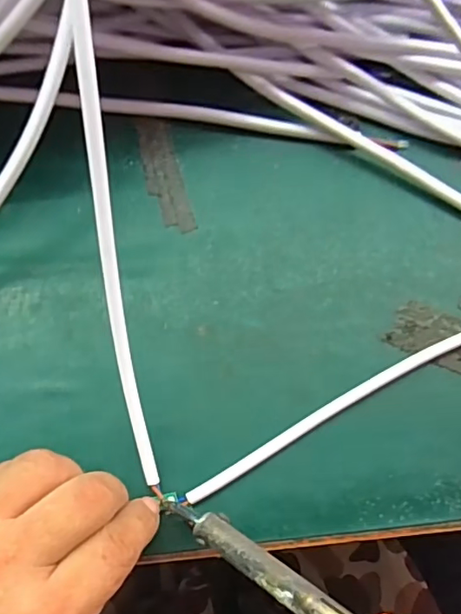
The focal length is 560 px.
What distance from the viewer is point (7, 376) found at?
0.28 meters

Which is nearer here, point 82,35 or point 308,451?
point 82,35

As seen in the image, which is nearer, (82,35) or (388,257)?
(82,35)

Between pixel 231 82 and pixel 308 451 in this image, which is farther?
pixel 231 82

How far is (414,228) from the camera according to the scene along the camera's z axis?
323 millimetres

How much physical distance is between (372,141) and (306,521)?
0.21 m

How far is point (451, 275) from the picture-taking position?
0.31 m

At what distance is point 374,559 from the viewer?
372 mm

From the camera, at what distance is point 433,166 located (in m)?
0.34

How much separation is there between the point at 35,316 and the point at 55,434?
0.06 metres

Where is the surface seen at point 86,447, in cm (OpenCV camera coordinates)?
(-7.0, 7.0, 26.7)

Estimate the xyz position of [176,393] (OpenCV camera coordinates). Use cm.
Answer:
(-2.7, 4.6, 28.1)

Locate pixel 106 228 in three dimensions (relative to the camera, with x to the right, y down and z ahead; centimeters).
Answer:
(-4.9, -2.7, 23.5)

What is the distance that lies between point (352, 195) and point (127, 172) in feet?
0.40

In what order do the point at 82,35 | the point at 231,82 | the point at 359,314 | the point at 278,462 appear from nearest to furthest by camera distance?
the point at 82,35
the point at 278,462
the point at 359,314
the point at 231,82

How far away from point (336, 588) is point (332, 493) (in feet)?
0.53

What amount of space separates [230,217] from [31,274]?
0.11 m

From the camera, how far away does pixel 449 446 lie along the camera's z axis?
0.28 metres

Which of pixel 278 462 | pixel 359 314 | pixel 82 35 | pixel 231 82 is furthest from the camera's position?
pixel 231 82

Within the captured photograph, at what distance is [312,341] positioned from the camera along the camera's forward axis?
295mm

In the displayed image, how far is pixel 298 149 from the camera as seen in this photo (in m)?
0.34

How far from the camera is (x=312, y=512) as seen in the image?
261mm

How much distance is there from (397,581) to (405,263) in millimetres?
220
